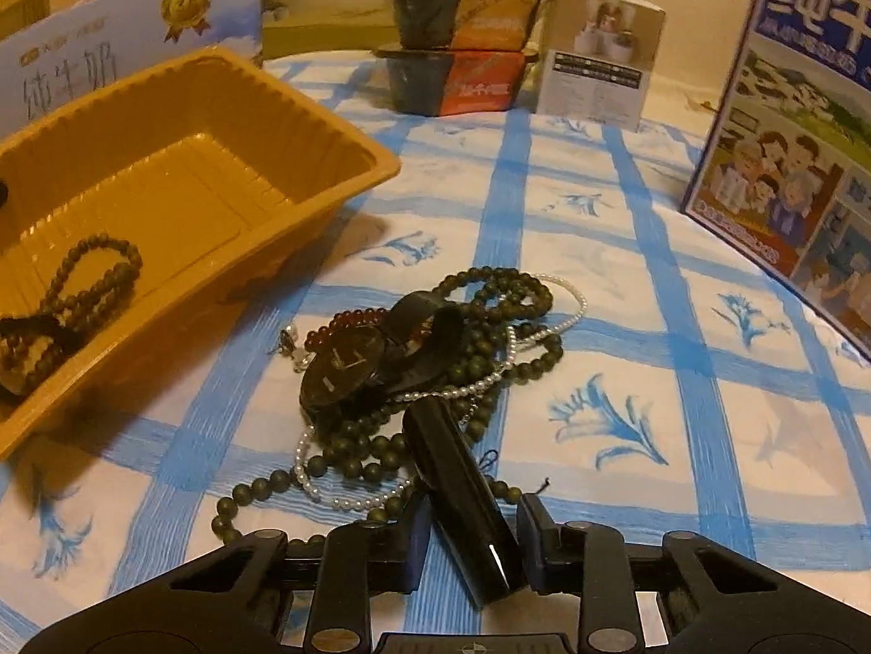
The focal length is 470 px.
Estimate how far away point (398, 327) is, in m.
0.191
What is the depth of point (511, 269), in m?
0.268
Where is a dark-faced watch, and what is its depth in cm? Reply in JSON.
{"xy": [342, 365], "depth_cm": 18.5}
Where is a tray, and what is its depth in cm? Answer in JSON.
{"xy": [323, 119], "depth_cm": 25.3}
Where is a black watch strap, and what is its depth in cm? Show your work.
Position in the image: (445, 346)
Edges: (417, 387), (423, 291)
Size in the image = √((423 - 417)² + (387 - 291)²) = 96 px
Physical size ≈ 4.1 cm
Depth = focal length · physical size / size in the image = 470 · 4.1 / 96 = 20.1 cm
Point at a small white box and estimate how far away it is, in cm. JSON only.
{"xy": [593, 61], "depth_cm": 45.2}
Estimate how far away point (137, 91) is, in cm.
22.2
